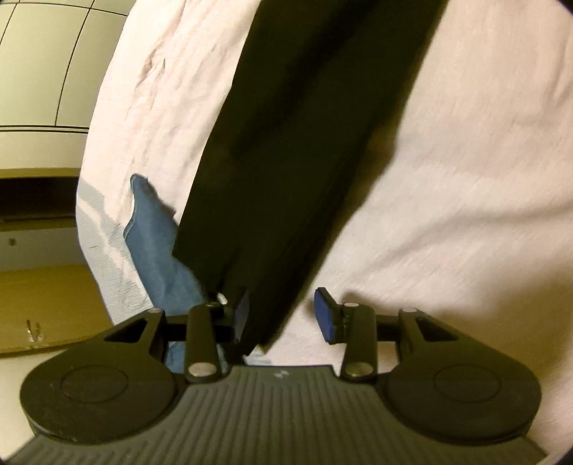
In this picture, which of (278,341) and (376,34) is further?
(278,341)

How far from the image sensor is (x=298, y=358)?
20.7 centimetres

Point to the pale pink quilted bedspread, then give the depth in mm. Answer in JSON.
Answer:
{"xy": [466, 150], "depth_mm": 127}

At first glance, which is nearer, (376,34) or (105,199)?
(376,34)

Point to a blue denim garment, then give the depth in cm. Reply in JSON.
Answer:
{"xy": [158, 250], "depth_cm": 34.3}

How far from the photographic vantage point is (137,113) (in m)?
0.419

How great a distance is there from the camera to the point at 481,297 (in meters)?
0.123

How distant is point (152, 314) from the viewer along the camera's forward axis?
8.9 cm

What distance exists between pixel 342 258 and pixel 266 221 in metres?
0.067

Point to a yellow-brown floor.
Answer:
(50,297)

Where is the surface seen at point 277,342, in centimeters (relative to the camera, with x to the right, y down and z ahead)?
(-0.7, 9.8, 22.3)

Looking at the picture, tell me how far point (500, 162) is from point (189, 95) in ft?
1.179

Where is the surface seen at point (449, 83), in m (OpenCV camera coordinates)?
(0.106, -0.096, 0.125)

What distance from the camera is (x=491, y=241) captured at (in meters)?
0.120

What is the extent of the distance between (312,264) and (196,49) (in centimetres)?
34.8

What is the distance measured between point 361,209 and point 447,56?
12.8 centimetres

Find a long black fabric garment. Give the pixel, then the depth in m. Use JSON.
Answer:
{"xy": [297, 150], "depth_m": 0.193}

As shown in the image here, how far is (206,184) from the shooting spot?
25.7 centimetres

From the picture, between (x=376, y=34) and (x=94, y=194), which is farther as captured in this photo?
(x=94, y=194)

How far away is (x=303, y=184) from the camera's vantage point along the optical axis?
18.9 cm

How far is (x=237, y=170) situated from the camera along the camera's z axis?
0.231 metres
